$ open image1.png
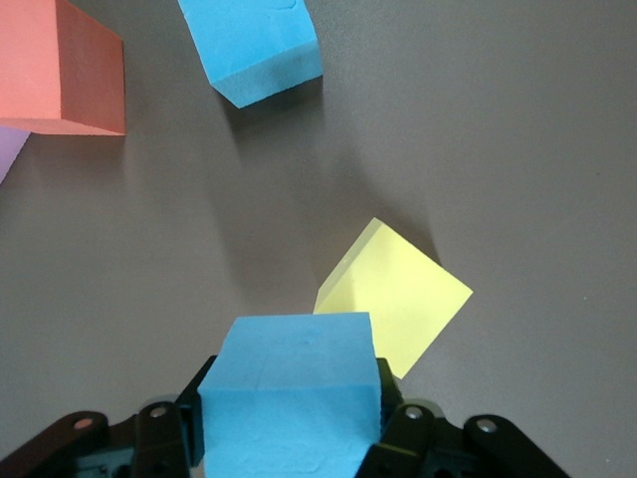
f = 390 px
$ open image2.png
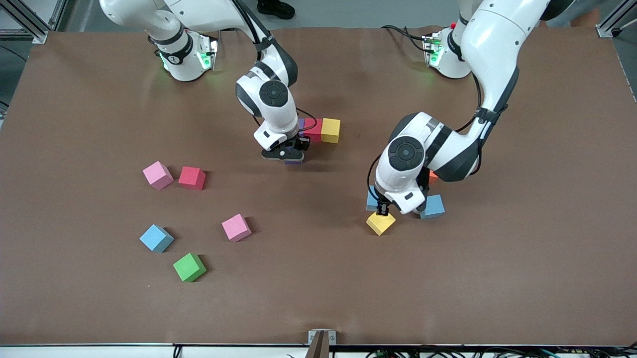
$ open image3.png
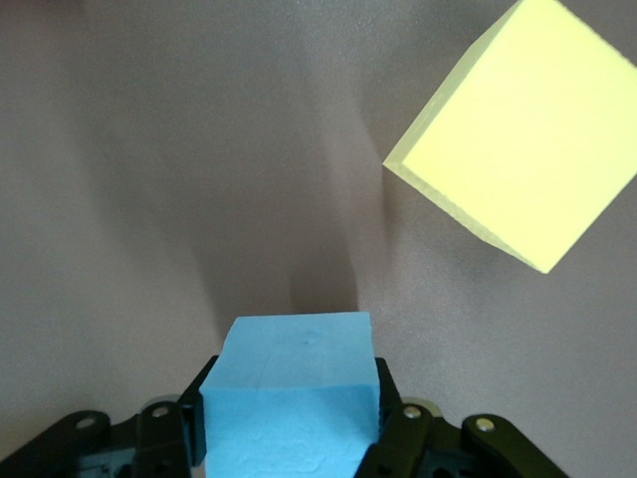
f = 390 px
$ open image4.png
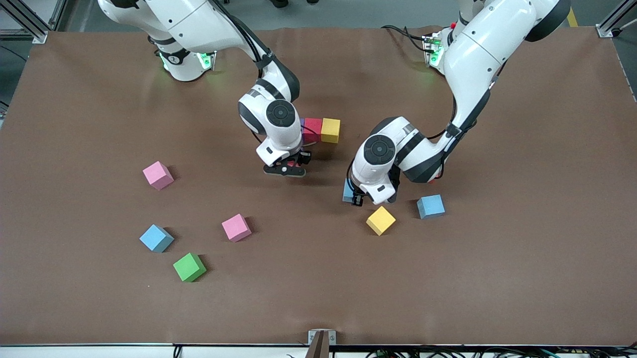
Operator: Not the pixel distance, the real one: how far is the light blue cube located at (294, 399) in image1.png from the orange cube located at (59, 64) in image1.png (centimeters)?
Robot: 20.4 cm
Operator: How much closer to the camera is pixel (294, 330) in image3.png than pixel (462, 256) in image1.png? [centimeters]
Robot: 10.4 cm
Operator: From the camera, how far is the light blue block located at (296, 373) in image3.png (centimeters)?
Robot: 12.7 cm
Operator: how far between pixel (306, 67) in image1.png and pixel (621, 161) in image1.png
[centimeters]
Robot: 21.0 cm
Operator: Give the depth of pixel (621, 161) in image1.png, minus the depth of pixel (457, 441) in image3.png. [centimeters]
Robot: 14.0 cm
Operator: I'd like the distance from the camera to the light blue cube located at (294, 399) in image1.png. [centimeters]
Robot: 12.1 cm
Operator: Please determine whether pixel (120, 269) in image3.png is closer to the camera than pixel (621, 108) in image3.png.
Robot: no
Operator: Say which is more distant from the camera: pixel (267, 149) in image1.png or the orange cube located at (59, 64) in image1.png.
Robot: pixel (267, 149) in image1.png
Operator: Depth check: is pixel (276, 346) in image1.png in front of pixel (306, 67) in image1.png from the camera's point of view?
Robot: yes
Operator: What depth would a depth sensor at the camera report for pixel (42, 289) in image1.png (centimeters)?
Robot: 27.6 cm
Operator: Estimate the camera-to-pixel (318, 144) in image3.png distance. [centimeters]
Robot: 17.8 cm
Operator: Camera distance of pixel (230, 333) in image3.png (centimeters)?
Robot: 15.7 cm
